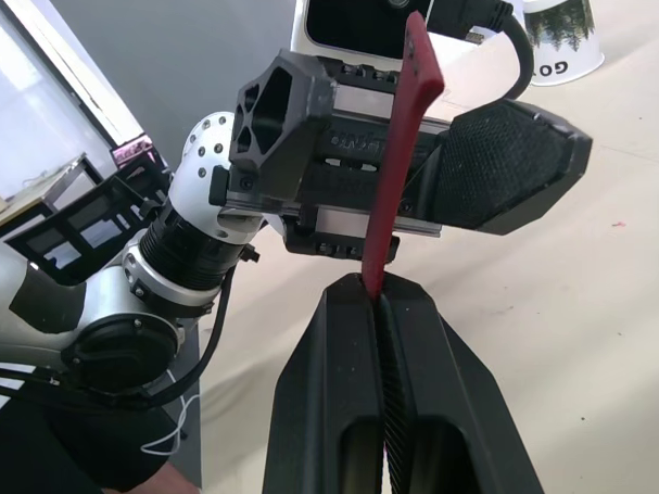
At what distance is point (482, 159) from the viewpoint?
105mm

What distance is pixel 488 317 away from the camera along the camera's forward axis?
276 mm

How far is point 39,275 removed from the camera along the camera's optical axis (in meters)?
0.263

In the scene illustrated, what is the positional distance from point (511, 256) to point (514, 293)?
36 millimetres

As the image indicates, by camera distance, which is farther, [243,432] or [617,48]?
[617,48]

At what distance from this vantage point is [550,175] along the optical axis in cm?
8.1

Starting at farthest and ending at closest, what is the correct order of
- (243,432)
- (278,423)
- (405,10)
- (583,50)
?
(583,50)
(243,432)
(405,10)
(278,423)

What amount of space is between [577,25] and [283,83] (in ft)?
1.505

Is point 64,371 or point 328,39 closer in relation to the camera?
point 328,39

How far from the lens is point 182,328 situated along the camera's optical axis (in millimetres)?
294

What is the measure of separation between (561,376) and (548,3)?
394 millimetres

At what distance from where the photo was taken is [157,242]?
258mm

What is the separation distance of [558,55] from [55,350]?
0.528m

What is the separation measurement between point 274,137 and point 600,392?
0.205 m

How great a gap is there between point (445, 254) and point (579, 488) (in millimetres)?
182

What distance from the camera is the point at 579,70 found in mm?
451

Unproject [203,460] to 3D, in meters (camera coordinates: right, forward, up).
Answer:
(-0.086, 0.291, -0.146)

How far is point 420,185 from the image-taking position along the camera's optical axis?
0.133m

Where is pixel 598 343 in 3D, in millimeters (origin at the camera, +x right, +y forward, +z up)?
(145, 231, -52)

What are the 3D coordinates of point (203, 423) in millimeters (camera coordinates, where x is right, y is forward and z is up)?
(-94, 318, -132)

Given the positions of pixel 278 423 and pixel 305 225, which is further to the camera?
pixel 305 225

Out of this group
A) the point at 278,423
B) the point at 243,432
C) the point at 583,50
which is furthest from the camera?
the point at 583,50

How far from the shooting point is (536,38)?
454 mm
